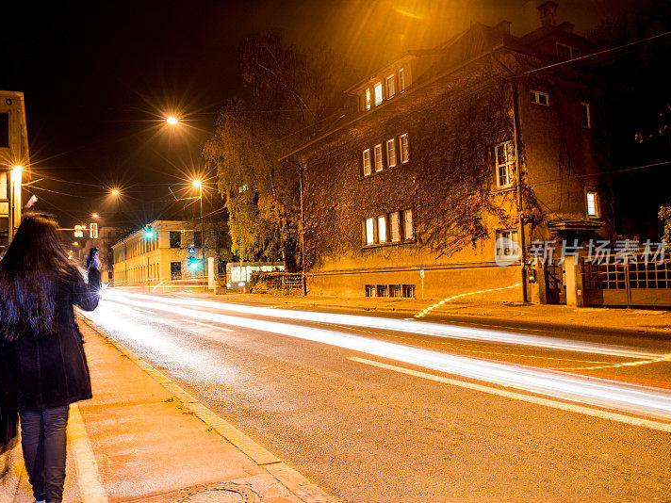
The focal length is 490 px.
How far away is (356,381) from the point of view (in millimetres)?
7121

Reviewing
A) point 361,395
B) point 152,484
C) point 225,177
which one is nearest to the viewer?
point 152,484

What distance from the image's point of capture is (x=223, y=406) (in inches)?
238

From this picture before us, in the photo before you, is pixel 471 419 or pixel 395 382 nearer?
pixel 471 419

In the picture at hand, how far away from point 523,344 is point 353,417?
224 inches

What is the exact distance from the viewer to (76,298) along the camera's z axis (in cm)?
327

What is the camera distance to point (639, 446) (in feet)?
13.8

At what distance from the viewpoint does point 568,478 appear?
366 centimetres

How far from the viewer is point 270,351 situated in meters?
9.96

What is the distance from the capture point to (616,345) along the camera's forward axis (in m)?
9.62

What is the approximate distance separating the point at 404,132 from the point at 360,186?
182 inches

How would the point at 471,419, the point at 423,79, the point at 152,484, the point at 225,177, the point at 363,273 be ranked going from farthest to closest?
the point at 225,177 → the point at 363,273 → the point at 423,79 → the point at 471,419 → the point at 152,484

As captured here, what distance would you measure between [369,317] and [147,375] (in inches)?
386

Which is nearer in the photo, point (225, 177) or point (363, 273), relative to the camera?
point (363, 273)

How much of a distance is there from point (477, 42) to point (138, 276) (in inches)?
2748

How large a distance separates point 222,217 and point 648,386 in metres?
64.7

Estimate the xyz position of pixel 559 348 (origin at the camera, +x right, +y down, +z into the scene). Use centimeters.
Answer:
(419, 183, 918)

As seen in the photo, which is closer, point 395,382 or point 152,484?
point 152,484

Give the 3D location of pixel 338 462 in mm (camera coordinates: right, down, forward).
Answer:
(28, 1809, 4158)

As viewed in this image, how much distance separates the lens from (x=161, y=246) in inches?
2593

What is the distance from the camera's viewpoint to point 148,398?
6.07 m

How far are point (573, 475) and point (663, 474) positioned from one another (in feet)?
2.11

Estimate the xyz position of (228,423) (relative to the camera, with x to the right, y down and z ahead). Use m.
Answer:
(-1.15, 1.84, 5.19)
